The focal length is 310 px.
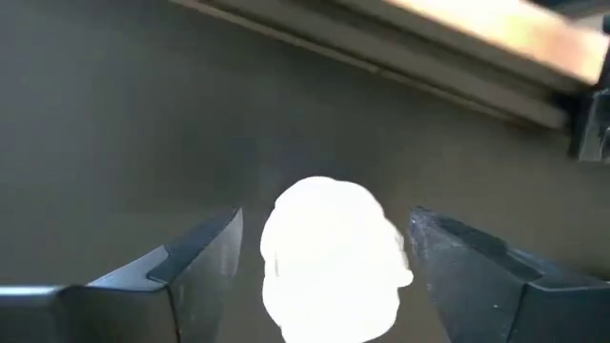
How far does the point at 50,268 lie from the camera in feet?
0.457

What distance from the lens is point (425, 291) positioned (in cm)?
16.3

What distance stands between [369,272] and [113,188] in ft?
0.364

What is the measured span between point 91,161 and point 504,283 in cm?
14.9

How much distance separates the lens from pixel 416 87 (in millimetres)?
133

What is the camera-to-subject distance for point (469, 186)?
0.148 meters

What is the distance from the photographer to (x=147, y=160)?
5.16 inches

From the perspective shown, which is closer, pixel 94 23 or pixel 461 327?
pixel 461 327

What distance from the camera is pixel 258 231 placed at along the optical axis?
14.4 centimetres

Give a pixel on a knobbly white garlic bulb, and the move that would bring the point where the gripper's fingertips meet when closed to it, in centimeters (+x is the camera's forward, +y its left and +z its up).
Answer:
(333, 256), offset (-0.6, 0.1, -1.0)

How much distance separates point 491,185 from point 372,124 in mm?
68

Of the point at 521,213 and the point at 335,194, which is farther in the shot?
the point at 521,213

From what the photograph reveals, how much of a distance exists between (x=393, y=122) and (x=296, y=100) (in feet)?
0.143

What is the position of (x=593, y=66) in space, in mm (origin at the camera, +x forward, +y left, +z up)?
(125, -117, 42)

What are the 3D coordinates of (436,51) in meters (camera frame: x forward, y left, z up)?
(0.119, -0.051, 0.046)

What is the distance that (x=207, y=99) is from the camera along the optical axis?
0.417 feet

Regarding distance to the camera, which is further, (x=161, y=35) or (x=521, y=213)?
(x=521, y=213)

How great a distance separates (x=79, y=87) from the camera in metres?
0.121
